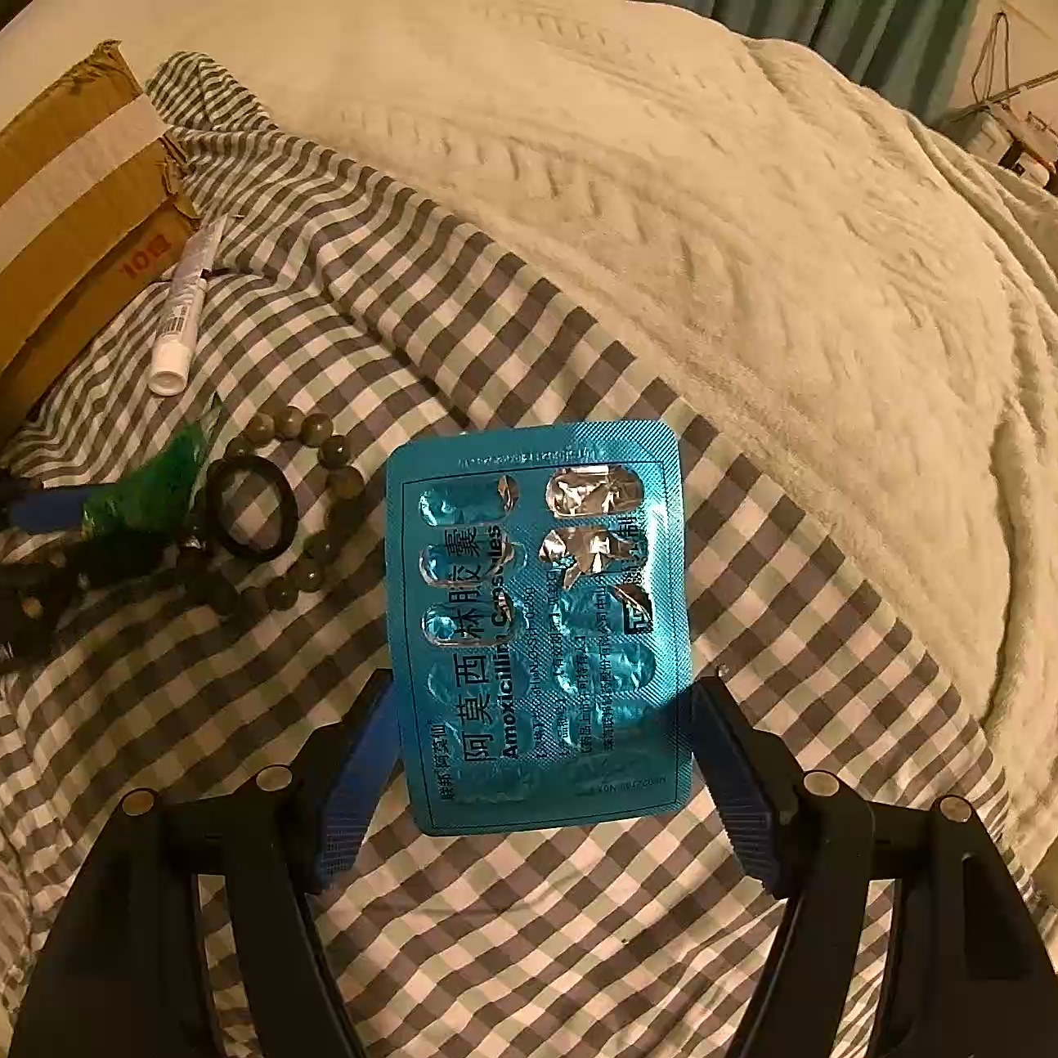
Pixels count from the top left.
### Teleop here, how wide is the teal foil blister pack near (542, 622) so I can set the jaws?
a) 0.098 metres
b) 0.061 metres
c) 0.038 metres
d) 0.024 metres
b

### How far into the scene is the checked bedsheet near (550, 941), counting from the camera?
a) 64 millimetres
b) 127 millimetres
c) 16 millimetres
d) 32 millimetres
b

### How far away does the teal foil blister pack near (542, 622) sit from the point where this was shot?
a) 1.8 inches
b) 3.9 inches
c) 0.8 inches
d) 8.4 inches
b

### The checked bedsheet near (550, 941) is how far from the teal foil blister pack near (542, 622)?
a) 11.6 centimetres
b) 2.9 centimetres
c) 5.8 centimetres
a

